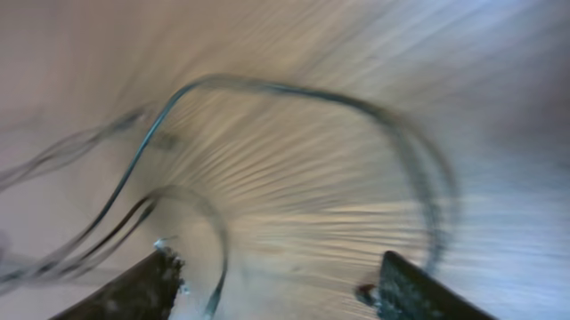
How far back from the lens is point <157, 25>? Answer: 285 millimeters
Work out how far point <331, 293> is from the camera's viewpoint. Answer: 273 millimeters
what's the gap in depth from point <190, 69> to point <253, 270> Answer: 74 millimeters
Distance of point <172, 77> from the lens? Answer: 302 millimeters
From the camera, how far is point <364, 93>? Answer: 177 millimeters
